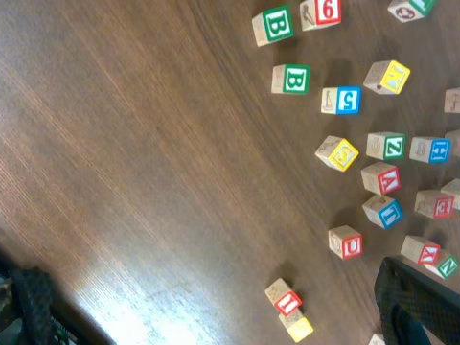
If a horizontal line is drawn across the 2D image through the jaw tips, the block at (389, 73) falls above it.
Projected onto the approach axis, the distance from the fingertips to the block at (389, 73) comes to 303 millimeters.
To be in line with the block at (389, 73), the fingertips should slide 215 millimeters to the right.
